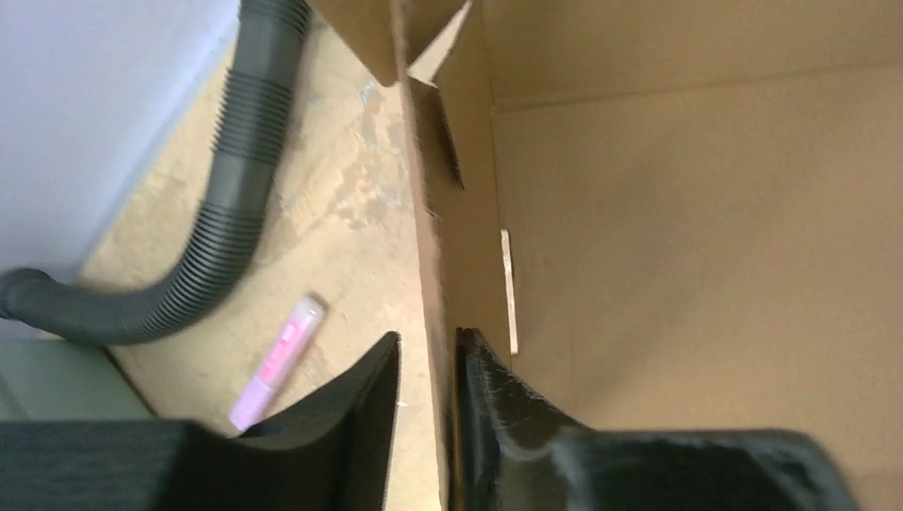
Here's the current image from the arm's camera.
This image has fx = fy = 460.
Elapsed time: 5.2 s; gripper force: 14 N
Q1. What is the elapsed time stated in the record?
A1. 5.2 s

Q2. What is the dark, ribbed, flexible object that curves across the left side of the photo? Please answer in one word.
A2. Hose

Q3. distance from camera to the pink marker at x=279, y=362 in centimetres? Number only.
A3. 34.1

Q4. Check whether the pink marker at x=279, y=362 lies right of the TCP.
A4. no

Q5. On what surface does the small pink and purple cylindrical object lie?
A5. On the beige, mottled floor

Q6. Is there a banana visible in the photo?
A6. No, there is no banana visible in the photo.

